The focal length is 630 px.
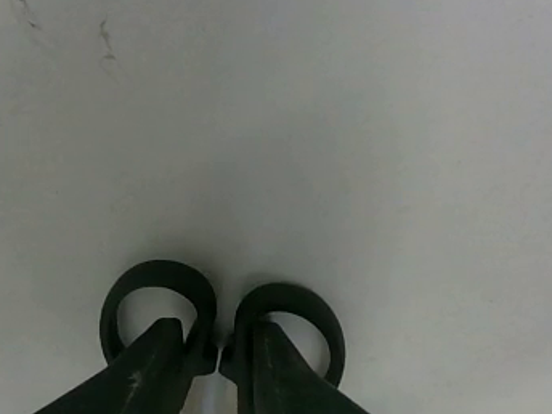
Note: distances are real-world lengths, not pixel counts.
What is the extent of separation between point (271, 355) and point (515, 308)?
0.184 feet

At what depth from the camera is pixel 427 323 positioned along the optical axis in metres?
0.140

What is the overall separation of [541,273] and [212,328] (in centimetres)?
7.2

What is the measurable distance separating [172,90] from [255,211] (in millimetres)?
30

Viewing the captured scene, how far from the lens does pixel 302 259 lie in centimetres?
13.5

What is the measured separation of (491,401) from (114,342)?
94 mm

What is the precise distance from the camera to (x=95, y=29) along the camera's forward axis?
11.3 centimetres

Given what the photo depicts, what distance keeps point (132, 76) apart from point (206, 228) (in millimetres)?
35

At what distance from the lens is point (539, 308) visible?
13.4 cm

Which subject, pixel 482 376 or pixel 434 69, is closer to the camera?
pixel 434 69

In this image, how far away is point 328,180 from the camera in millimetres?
124

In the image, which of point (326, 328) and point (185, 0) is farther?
point (326, 328)

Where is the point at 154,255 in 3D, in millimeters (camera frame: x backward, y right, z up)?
(-140, -27, -11)

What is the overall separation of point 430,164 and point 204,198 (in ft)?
0.148

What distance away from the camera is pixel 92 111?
0.122 m

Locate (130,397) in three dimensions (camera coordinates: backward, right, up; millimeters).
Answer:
(-93, -22, -29)

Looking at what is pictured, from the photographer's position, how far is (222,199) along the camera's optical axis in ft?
0.423

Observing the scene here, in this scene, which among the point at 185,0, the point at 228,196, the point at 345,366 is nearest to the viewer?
the point at 185,0

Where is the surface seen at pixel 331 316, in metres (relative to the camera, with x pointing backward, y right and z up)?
(-0.140, 0.012, -0.025)

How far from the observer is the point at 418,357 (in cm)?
14.6

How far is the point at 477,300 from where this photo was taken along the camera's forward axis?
135 mm

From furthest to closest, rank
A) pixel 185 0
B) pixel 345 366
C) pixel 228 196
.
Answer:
pixel 345 366
pixel 228 196
pixel 185 0

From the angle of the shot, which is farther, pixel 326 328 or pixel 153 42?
pixel 326 328
